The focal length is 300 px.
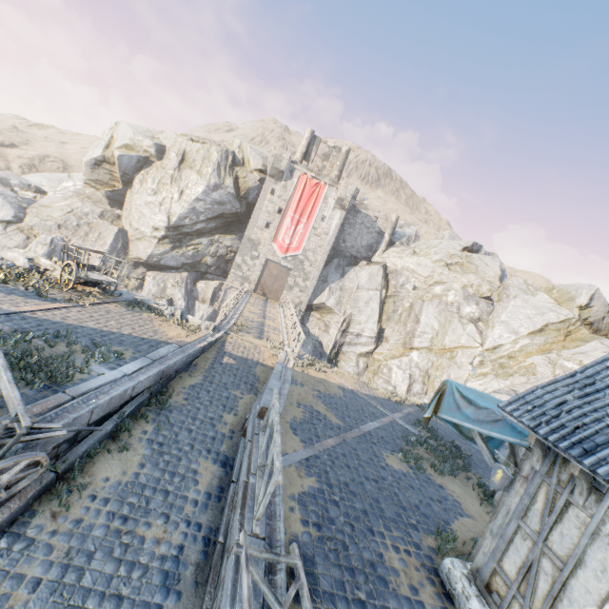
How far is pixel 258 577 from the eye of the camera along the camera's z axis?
4.26 meters

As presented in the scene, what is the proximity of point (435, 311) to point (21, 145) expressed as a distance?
66.7 m

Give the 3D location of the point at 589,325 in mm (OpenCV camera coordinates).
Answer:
(23413, 1759, 25016)

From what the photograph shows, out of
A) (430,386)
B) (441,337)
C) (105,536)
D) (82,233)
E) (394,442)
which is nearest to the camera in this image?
(105,536)

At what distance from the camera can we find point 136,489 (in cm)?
679

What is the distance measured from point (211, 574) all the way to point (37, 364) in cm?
572

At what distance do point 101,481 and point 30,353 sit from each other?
3434mm

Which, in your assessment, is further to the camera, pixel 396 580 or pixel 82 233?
pixel 82 233

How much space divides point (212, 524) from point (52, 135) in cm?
8674

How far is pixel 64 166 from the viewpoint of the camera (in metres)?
48.8

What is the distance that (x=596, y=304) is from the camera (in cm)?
2502

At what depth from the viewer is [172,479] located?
7344 millimetres

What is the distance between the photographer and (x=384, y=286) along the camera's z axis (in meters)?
34.0

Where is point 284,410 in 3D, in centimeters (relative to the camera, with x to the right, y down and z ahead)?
(-63, 345, 989)

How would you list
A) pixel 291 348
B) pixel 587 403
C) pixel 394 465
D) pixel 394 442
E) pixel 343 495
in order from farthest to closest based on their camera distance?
pixel 291 348
pixel 394 442
pixel 394 465
pixel 343 495
pixel 587 403

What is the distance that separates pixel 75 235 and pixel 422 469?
116 ft

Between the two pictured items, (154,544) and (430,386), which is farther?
(430,386)

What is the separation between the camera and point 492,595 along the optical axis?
203 inches

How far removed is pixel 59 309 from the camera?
33.7ft

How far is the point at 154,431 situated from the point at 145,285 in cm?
2616

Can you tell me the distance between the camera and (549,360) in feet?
75.2

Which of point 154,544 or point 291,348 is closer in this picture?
point 154,544

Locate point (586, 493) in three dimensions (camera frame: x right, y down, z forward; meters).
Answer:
(4.13, 2.77, 4.46)
